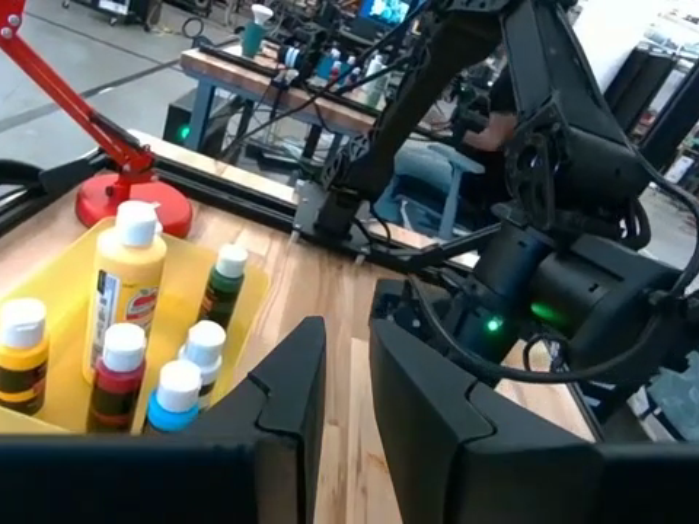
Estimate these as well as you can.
**Question:** How far does the surface at (425, 370) lie from the point of view of this shot? Reply in plain English.
**Answer:** 0.08 meters from the camera.

**Question:** Depth of the surface at (316, 182) from the viewer? Reply in plain English.
**Answer:** I'd say 0.87 meters.

**Question:** Tell me the distance from the viewpoint to the surface at (446, 210). Reply in plain English.
**Answer:** 2.14 meters, roughly.

**Question:** Hey, which is nearer the camera, the surface at (133, 70) or the surface at (243, 115)? Reply in plain English.
**Answer:** Going with the surface at (243, 115).

**Question:** Between the surface at (124, 80) and the surface at (379, 82), which is further from where the shot was taken? Reply in plain English.
**Answer:** The surface at (124, 80), it's more distant.

**Question:** Please compute the straight-line distance between the surface at (446, 210) and the surface at (379, 82). Reply in plain English.
**Answer:** 0.62 meters

